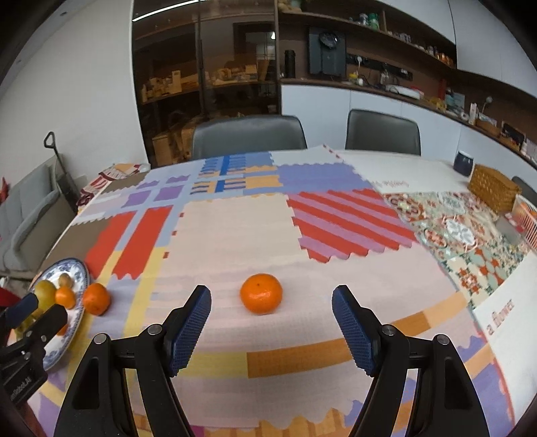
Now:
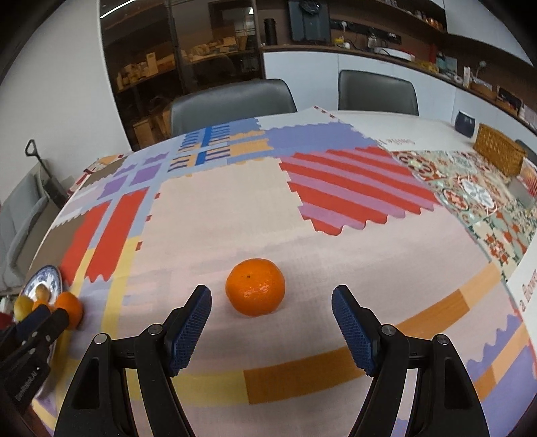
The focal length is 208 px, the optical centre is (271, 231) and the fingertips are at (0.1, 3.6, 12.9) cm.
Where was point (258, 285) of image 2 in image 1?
[264, 291]
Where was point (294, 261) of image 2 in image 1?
[290, 279]
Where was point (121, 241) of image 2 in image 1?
[148, 249]
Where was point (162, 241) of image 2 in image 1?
[187, 253]
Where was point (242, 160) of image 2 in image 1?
[256, 193]
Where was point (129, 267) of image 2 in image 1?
[157, 271]
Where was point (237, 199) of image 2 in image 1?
[250, 227]
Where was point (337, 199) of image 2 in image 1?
[330, 234]
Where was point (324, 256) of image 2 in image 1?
[313, 277]
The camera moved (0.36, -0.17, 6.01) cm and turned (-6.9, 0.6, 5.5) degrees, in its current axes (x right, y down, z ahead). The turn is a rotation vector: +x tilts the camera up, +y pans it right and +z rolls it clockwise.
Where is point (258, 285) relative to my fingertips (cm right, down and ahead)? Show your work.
Match in image 1: (264, 291)
Lens distortion: small
Corrected for the turn = (264, 291) rotated by (6.9, -0.6, -5.5) degrees = (266, 265)
Parallax in y = 265 - 285 = -20 px
Pixels from centre = 265 - 231 = 34 px
Depth = (focal length · move down - pixels from centre · move ahead) / parallax = (208 · (-0.17) - 34 · 6.01) / (-20) = (-35.36 - 204.34) / (-20) = -239.7 / (-20) = 12.0 cm
Right of the camera = (x - centre x) · depth / focal length = (258 - 271) · 12.0 / 208 = -0.8 cm
Down from the camera = (y - centre y) · depth / focal length = (285 - 231) · 12.0 / 208 = 3.1 cm
From the fingertips = (right, down, depth) - fingertips = (-0.8, 3.1, 12.0) - (0.1, 3.6, 12.9) = (-0.9, -0.5, -0.9) cm
Is that point where the fingertips would close? yes
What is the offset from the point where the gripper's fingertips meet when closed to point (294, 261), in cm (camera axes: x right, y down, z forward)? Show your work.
Match in image 1: (290, 279)
Lens distortion: too large to triangulate
Depth by eye ≈ 17.0 cm
Right of the camera = (x - centre x) · depth / focal length = (294 - 271) · 17.0 / 208 = 1.9 cm
Down from the camera = (y - centre y) · depth / focal length = (261 - 231) · 17.0 / 208 = 2.5 cm
From the fingertips = (right, down, depth) - fingertips = (1.9, 2.5, 17.0) - (0.1, 3.6, 12.9) = (1.8, -1.1, 4.1) cm
Is that point where the fingertips would close? no
